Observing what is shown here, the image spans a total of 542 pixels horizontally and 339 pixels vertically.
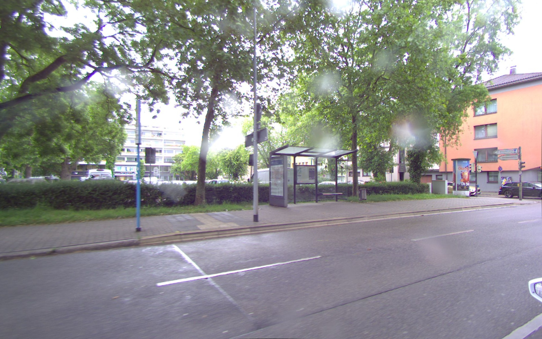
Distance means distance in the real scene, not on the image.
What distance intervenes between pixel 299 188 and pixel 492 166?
2848 cm

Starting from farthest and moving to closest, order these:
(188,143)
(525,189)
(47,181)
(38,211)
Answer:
(188,143)
(525,189)
(47,181)
(38,211)

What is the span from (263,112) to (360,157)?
17.4 m

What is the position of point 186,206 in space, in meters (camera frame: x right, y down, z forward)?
(-3.75, 1.45, 12.02)

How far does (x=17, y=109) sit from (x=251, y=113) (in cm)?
1444

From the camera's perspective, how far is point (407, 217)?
1080 centimetres

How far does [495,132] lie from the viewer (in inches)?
1281

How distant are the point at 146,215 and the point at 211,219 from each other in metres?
2.43

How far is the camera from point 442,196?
721 inches

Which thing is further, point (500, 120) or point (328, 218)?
point (500, 120)

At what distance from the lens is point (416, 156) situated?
2332 cm

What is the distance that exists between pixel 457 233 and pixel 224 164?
56.6 meters

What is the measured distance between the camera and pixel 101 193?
11.8m

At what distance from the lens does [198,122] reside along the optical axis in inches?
477

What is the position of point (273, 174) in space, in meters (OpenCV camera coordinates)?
(0.04, 0.13, 13.67)

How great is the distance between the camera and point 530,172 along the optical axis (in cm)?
3031

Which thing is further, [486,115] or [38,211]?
[486,115]

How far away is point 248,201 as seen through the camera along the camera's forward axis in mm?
14484

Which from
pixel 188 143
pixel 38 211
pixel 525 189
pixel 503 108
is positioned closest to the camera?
pixel 38 211

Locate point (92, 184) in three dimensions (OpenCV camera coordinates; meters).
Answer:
(-7.54, 0.53, 11.61)

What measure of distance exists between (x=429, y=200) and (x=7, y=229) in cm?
1789

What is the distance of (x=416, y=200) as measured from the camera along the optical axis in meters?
15.5
